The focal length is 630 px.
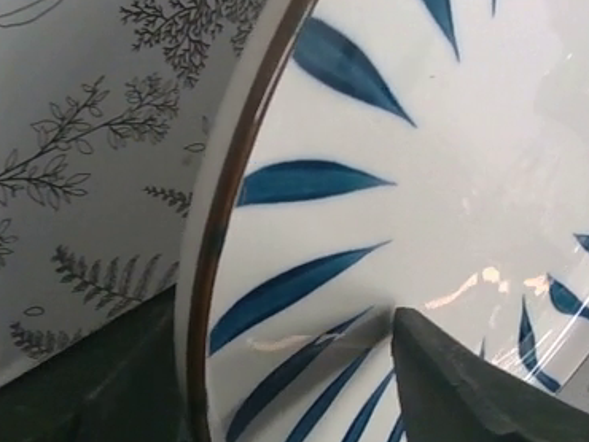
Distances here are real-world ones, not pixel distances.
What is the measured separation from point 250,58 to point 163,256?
0.323 ft

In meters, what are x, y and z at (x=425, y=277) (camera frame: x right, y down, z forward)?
(0.033, 0.014, 0.156)

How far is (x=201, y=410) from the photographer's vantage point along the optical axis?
0.109 m

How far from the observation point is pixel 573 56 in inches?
6.16

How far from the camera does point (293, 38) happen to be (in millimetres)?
86

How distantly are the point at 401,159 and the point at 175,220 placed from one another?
73 mm

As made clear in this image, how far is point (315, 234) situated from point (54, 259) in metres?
0.066

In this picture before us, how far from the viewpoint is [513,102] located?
15.0cm

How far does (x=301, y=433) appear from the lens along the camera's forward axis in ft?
0.470

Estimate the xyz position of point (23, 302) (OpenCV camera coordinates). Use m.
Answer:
(-0.062, 0.019, 0.143)

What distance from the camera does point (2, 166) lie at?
0.420 feet

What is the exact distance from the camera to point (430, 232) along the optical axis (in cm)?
15.0

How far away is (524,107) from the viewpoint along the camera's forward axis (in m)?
0.154

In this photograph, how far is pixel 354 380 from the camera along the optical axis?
0.151 metres

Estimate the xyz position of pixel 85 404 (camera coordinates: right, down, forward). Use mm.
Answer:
(-29, 25, 84)

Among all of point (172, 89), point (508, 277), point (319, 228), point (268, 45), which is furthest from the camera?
point (508, 277)

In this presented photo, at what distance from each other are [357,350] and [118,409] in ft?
0.221

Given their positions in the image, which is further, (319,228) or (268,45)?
(319,228)

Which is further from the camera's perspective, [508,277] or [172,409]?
[508,277]

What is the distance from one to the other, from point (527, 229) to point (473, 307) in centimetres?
2.8

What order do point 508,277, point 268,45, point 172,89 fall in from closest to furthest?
point 268,45 → point 172,89 → point 508,277

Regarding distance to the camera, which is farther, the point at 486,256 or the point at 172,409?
the point at 486,256

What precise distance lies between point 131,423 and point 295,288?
0.130 ft
